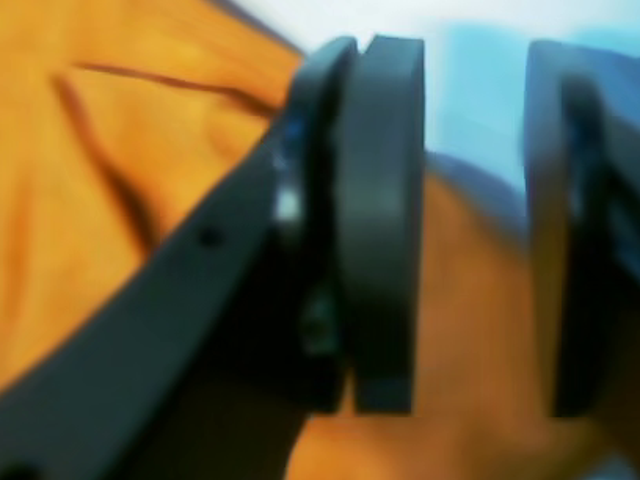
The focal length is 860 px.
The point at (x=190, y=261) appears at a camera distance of 8 cm.
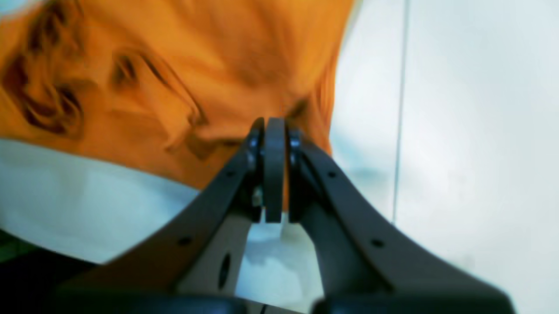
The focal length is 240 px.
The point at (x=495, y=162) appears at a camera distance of 14 cm.
